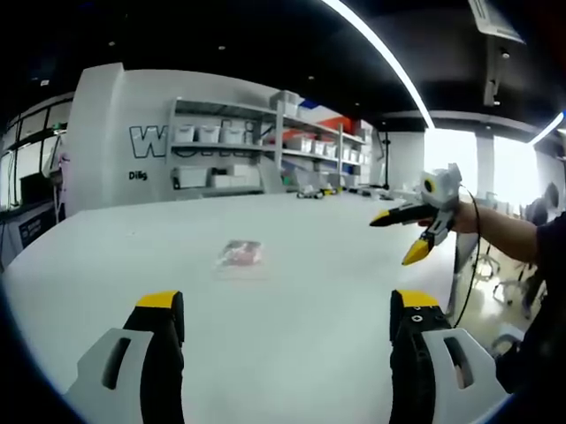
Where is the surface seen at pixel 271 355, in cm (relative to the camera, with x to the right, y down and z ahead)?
(-1.5, 14.0, 14.3)

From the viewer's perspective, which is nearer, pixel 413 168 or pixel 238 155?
pixel 238 155

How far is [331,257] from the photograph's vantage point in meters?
0.371

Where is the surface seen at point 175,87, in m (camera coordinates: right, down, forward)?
(-1.690, -1.904, 1.982)

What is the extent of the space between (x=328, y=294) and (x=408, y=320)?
0.196m

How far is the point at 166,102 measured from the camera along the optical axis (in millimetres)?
1986

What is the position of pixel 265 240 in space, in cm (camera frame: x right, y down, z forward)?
(-5.2, 7.0, 45.6)

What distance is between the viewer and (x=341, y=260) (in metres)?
0.360

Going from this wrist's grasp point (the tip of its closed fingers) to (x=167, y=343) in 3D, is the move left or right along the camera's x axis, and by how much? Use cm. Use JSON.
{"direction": "left", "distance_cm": 5.0}

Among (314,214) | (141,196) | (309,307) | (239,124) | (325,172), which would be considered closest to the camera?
(309,307)

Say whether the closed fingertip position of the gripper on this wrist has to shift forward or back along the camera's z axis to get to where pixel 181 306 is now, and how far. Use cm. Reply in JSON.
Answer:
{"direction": "back", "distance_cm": 3.2}

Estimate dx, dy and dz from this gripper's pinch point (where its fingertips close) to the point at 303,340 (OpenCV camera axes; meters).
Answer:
(0.021, 0.086, 0.040)

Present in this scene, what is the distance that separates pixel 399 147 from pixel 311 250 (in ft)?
18.326

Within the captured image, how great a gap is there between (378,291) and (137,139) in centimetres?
300.7

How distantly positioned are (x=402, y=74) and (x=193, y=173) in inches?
132.26

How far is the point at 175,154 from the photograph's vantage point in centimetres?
232.2

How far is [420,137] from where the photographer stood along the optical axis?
3959 millimetres

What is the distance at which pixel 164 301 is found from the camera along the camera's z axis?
0.268 ft

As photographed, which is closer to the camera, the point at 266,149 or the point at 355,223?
the point at 355,223

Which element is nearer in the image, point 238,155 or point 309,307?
point 309,307

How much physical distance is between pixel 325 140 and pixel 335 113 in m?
0.941

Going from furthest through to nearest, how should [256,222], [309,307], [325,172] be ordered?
[325,172] → [256,222] → [309,307]

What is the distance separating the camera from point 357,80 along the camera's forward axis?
109.92 inches

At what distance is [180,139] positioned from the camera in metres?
1.927

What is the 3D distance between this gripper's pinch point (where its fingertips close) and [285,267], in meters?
0.210

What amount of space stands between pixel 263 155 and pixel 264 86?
1.370m

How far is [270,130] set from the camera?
2964 mm
